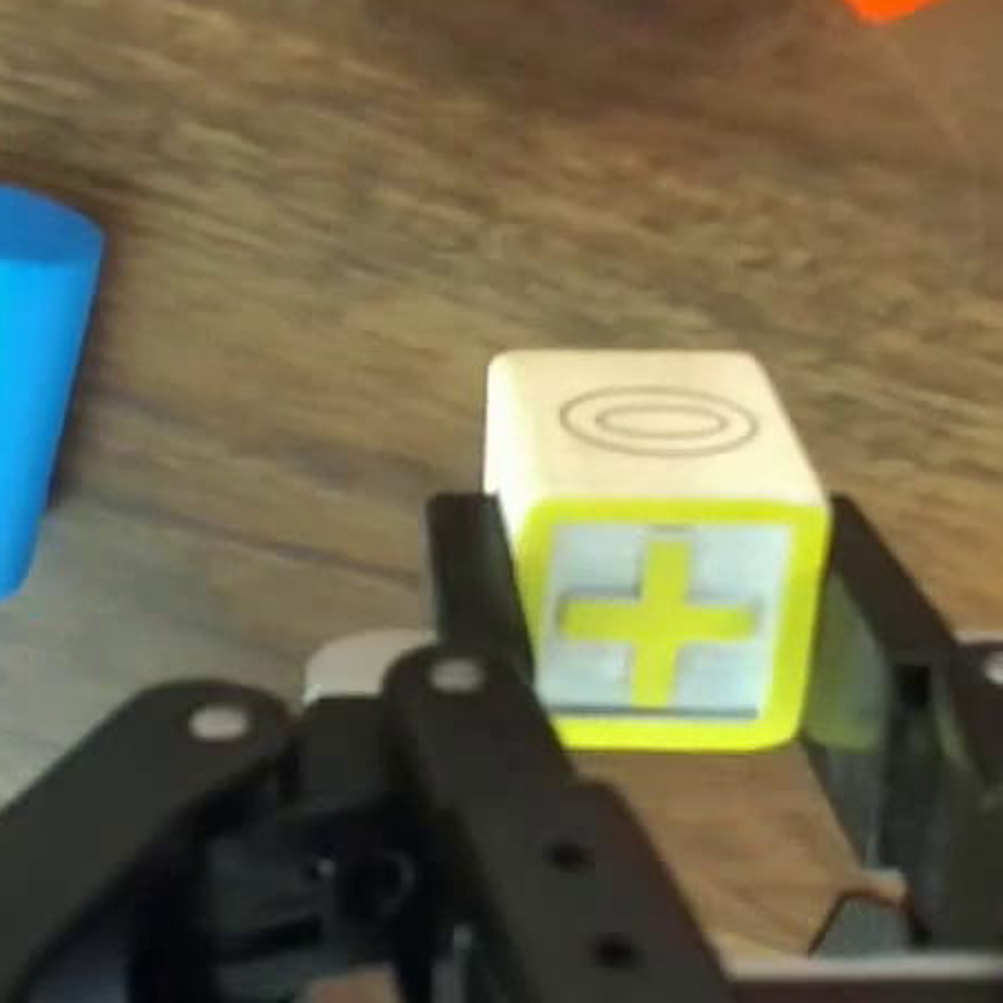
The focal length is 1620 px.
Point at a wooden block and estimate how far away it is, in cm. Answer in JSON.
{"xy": [658, 490], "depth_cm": 15.1}
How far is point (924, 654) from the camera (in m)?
0.13
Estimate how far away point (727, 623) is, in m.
0.15
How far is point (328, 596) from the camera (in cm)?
28.0
